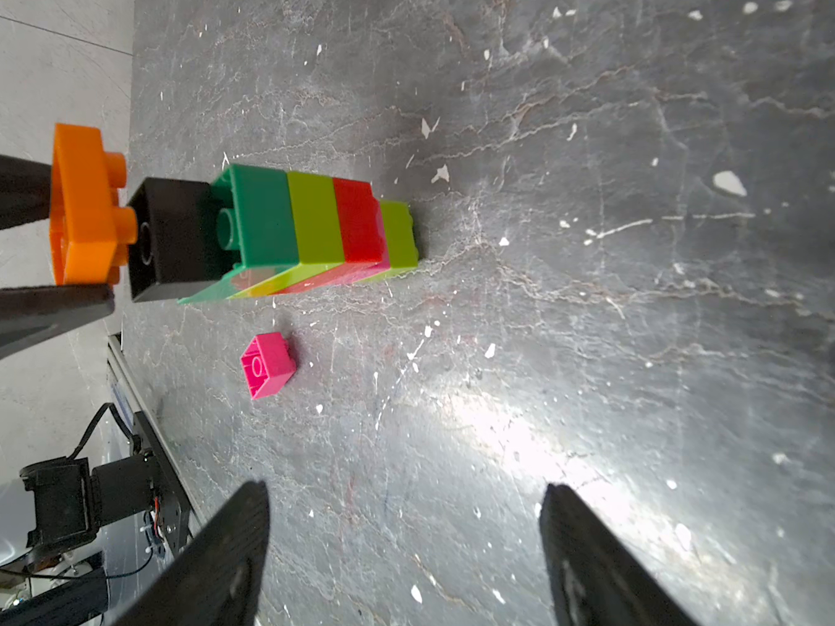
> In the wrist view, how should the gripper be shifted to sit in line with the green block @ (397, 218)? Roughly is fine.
left: 1 centimeter / up: 2 centimeters
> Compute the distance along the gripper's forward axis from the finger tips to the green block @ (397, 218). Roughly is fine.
12 centimeters
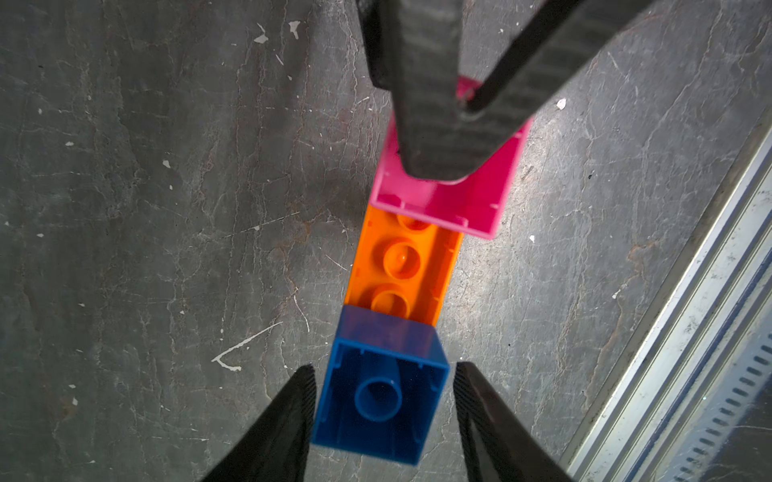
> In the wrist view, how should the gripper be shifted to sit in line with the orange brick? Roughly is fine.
right: 1 centimeter / up: 4 centimeters
